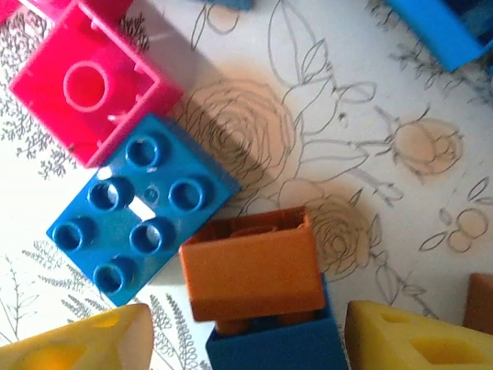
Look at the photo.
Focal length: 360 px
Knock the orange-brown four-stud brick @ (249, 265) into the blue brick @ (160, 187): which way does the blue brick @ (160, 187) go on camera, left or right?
left
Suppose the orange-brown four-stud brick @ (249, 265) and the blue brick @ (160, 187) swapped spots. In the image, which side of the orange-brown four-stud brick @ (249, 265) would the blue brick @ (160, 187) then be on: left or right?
right
